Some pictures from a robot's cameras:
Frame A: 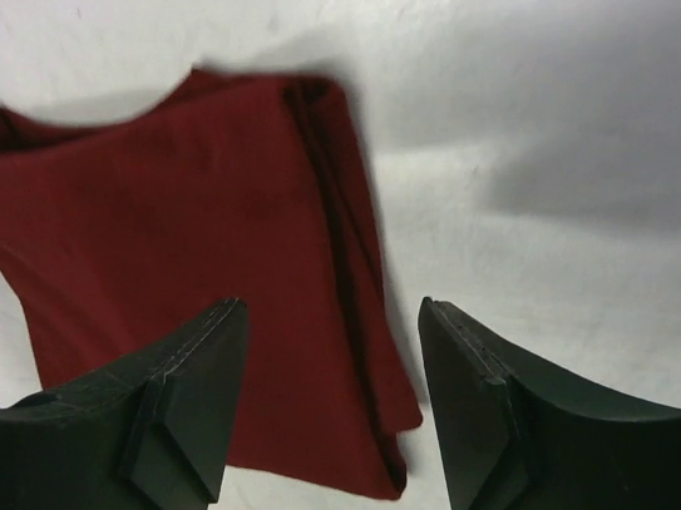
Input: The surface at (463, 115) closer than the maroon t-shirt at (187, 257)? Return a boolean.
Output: True
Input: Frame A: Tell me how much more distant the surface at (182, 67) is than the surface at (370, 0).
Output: 1.8 inches, approximately.
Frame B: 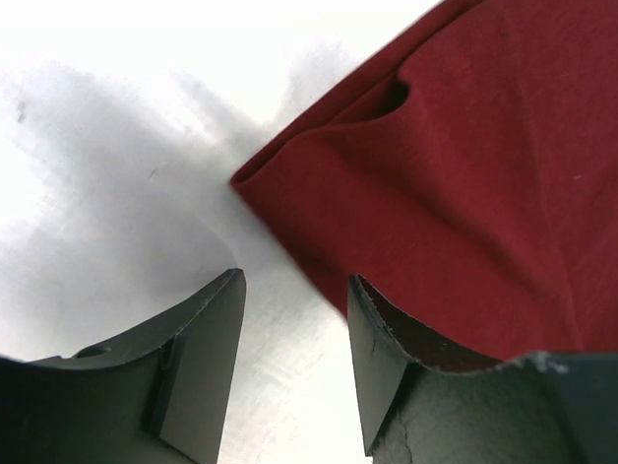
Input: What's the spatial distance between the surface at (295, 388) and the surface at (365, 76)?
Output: Just about 5.5 inches.
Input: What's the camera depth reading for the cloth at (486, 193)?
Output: 7.6 inches.
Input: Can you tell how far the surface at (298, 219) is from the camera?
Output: Roughly 6.0 inches from the viewpoint.
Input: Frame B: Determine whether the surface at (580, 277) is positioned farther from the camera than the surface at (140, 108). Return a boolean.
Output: True
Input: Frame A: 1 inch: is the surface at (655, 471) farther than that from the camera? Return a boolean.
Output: True
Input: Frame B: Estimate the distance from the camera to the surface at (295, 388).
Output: The depth is 7.0 inches.
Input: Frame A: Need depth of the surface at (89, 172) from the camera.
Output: 8.8 inches, roughly.
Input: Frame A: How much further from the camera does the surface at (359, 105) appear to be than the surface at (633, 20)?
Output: Roughly 1.8 inches farther from the camera.
